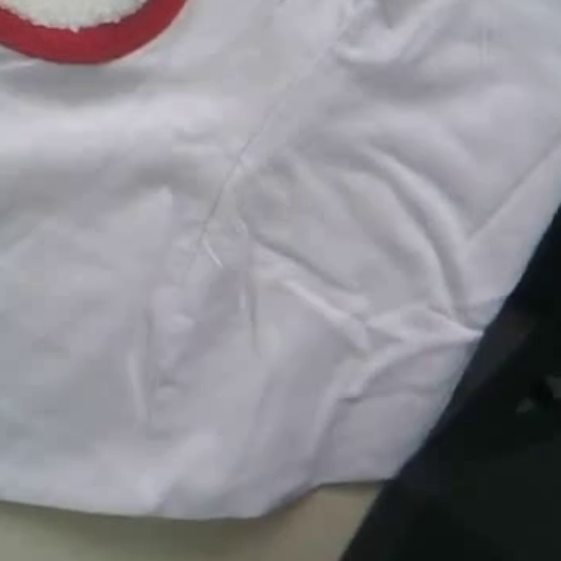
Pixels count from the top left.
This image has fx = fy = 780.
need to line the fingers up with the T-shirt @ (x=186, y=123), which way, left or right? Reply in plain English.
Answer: Left.
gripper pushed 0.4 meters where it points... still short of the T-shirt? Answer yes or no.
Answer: no
